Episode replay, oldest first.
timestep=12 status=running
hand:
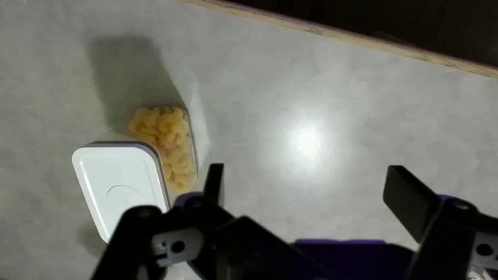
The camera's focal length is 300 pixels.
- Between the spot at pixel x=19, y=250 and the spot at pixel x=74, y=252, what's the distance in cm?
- approximately 14.5 cm
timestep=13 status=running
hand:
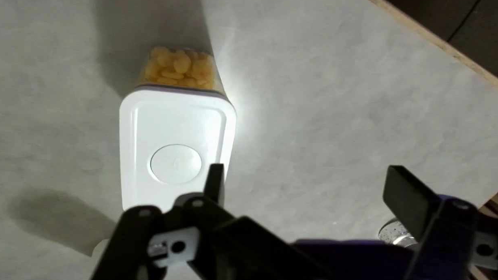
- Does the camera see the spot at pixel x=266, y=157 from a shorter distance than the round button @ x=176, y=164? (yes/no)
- no
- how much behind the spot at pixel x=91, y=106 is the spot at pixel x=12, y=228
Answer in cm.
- approximately 9.2 cm
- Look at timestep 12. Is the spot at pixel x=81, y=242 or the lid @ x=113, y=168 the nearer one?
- the lid @ x=113, y=168
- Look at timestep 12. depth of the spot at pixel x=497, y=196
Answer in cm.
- approximately 49.8 cm
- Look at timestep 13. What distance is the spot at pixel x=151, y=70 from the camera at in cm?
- approximately 36.1 cm
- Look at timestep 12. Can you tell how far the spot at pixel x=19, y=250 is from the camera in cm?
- approximately 71.5 cm
